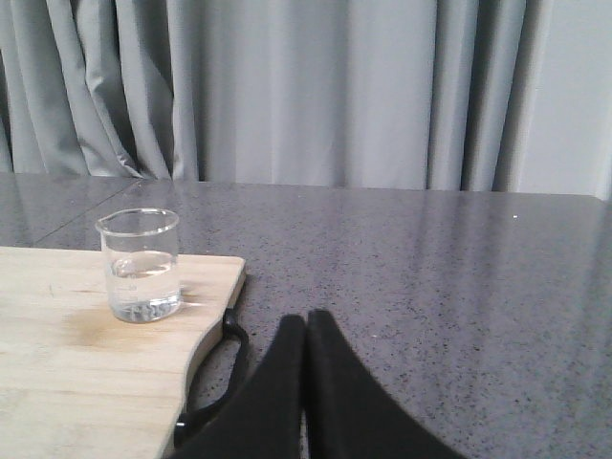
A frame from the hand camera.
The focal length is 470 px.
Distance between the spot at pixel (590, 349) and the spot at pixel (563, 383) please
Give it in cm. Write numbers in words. five centimetres
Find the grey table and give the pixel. (430, 277)
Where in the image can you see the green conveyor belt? not in view
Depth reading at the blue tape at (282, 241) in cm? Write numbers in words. not in this picture
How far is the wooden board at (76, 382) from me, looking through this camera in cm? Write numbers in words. twenty-four centimetres
